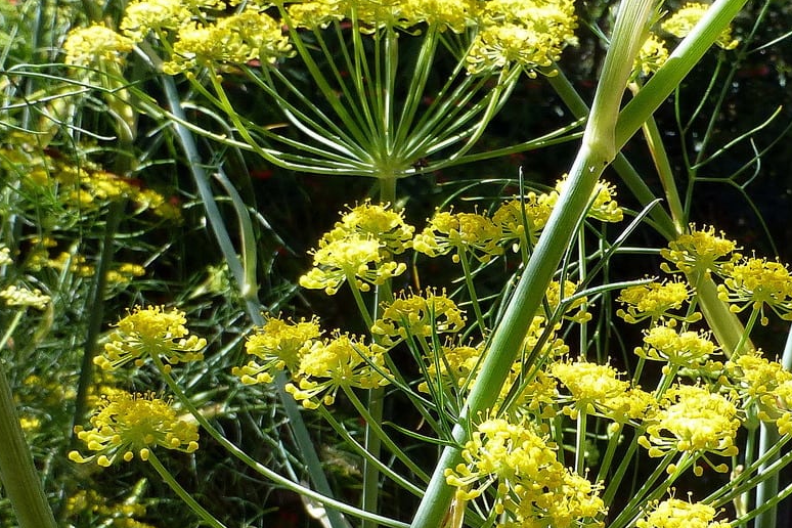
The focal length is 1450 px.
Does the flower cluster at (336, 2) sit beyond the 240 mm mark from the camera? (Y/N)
N.
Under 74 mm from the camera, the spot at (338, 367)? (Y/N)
N.
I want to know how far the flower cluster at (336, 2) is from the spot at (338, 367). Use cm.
6.1 cm.
